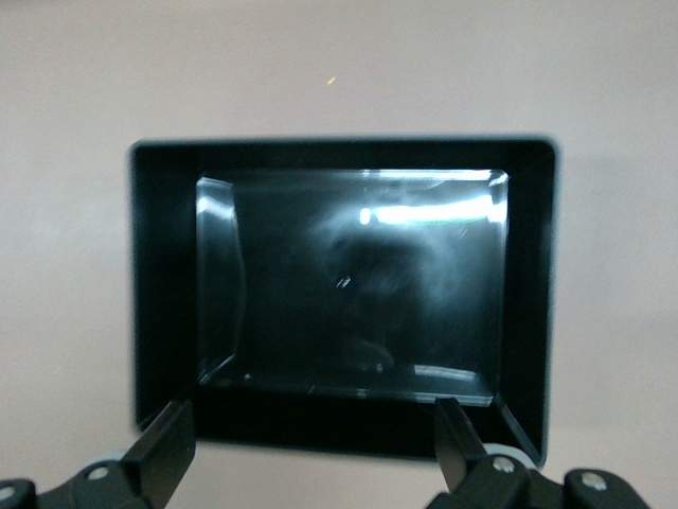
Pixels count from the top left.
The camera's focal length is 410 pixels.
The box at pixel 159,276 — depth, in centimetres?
36.9 cm.
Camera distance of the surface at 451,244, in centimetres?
38.6 cm.
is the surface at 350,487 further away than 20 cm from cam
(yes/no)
Yes.
